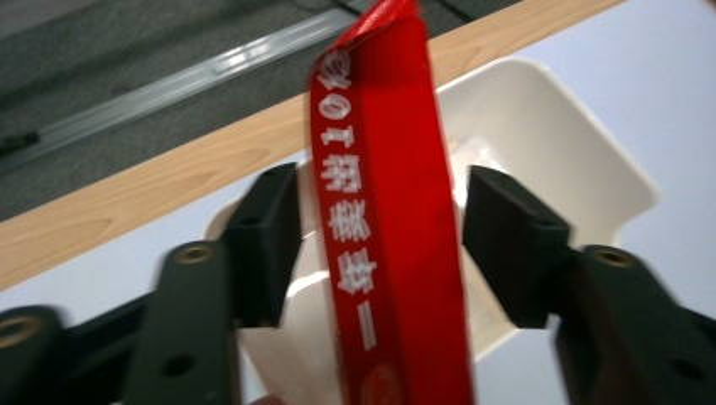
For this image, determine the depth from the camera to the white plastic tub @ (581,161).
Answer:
Roughly 0.236 m.
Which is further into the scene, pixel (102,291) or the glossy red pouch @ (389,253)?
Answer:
It's pixel (102,291).
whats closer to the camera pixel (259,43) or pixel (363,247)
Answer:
Should be pixel (363,247).
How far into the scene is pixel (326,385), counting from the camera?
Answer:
0.249 m from the camera.
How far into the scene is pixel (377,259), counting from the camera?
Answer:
It's 0.116 m away.
